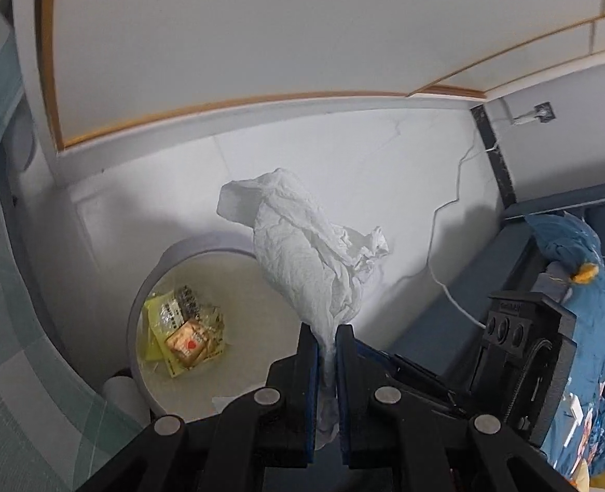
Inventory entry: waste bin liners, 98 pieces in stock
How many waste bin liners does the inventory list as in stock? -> 98 pieces
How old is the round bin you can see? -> Can't tell from the photo.
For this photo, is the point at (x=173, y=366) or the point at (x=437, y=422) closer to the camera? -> point at (x=437, y=422)
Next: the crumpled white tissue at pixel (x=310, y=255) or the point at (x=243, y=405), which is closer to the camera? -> point at (x=243, y=405)
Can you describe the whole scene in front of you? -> A black gripper holds a crumpled white tissue near a round bin with some colourful wrappers in it. The bin stands on a pale floor, and a white cable runs across the floor on the right. There are blue surfaces with assorted items along the right side and a checked fabric at the lower left.
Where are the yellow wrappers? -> Inside the round bin.
